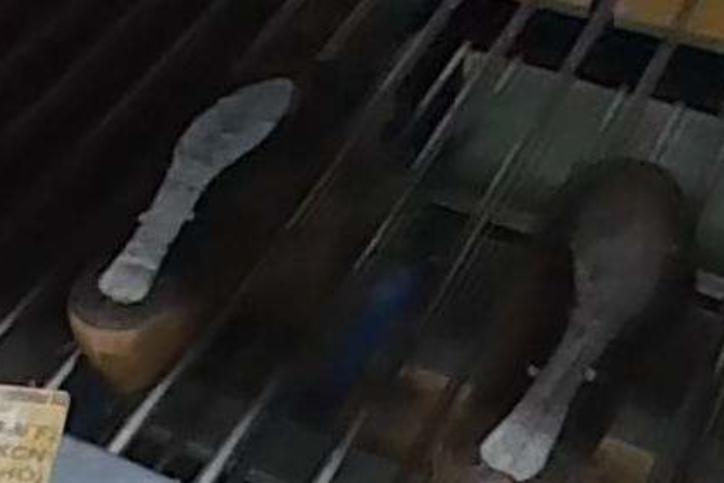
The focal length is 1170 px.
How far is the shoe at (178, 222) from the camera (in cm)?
82.1
